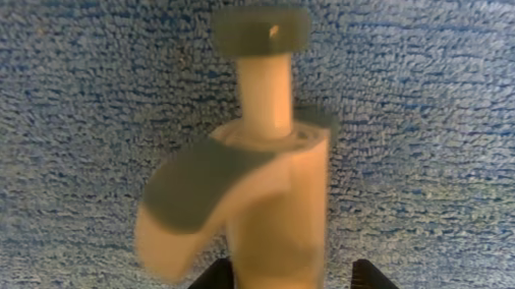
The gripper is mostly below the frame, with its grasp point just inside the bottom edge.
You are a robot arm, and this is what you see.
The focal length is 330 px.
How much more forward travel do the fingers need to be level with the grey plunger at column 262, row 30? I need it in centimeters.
1.7 centimetres

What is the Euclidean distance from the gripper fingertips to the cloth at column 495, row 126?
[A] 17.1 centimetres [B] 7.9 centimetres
[B] 7.9 centimetres

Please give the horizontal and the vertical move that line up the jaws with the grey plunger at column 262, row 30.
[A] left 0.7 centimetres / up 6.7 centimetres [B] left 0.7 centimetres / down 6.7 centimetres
[A] left 0.7 centimetres / up 6.7 centimetres

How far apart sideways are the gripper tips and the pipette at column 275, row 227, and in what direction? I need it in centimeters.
Left 0.3 centimetres

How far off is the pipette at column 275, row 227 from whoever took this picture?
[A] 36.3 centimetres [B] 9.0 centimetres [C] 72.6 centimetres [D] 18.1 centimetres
[B] 9.0 centimetres

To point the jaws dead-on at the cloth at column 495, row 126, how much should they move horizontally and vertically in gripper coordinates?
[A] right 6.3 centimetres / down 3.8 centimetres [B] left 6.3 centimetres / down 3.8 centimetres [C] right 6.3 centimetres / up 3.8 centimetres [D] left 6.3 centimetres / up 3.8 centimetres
[C] right 6.3 centimetres / up 3.8 centimetres

